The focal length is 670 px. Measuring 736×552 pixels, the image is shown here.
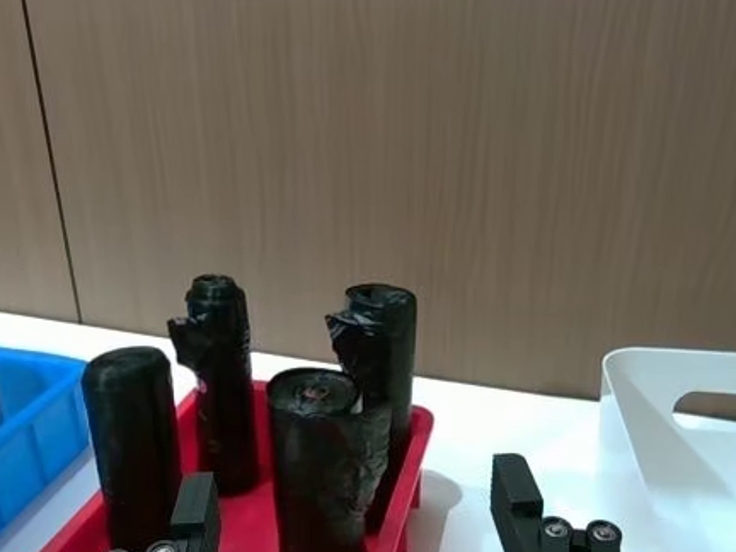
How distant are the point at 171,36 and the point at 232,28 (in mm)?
63

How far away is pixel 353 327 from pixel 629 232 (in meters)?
0.27

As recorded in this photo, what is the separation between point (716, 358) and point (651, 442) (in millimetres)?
74

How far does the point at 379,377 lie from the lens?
415 millimetres

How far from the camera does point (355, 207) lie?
0.61m

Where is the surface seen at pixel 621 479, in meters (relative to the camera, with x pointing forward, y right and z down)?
(0.376, 0.140, 0.113)

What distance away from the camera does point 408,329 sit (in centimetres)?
41.1

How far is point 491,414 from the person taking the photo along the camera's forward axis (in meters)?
0.59

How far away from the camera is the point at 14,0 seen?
0.63 metres

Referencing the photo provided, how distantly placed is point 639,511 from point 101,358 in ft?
0.92

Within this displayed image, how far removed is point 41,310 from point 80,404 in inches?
11.24

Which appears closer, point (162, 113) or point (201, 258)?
point (162, 113)

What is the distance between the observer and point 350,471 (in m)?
0.31

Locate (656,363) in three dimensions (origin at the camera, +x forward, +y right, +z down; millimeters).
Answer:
(452, 191, 58)

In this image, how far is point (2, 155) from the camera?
2.286 feet

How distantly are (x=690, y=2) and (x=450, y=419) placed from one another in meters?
0.37

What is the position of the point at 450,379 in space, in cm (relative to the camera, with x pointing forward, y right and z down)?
(64.7, 7.8, 9.9)

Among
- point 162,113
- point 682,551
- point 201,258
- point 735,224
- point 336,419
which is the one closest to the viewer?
point 336,419

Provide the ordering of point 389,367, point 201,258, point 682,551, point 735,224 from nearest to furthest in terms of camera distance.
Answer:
point 389,367 → point 682,551 → point 735,224 → point 201,258

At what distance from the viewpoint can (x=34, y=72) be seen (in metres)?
0.65

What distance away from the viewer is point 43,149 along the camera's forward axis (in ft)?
2.23

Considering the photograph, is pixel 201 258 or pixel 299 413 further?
pixel 201 258

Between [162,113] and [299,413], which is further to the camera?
[162,113]
